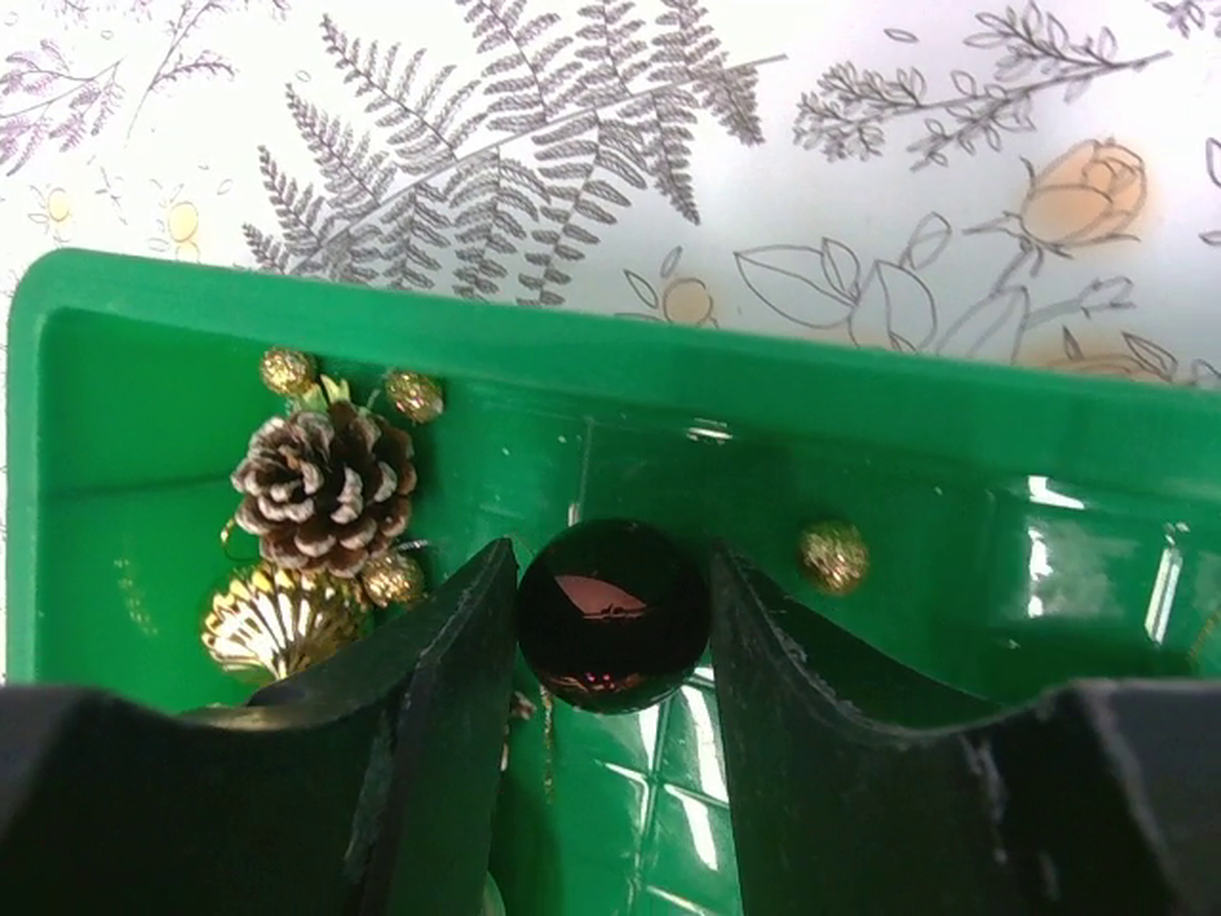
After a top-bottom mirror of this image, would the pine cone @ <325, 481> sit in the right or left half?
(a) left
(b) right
a
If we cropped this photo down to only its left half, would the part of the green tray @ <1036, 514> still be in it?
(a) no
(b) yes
a
